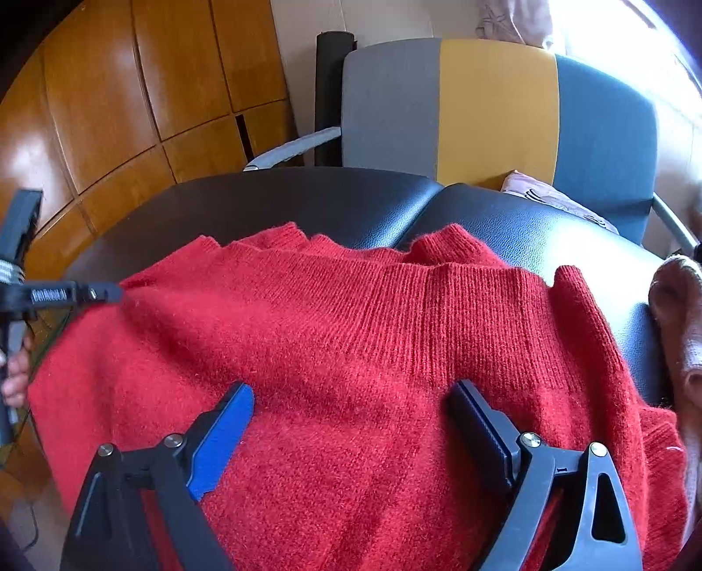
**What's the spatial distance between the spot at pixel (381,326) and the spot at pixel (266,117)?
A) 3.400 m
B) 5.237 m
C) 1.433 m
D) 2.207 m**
C

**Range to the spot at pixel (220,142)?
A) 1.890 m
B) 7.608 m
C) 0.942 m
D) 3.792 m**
C

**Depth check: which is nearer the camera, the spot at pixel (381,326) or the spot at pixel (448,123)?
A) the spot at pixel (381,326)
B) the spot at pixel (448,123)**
A

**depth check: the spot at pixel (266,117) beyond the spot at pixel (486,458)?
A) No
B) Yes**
B

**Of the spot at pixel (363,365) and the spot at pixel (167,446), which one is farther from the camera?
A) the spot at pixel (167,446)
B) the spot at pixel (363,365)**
B

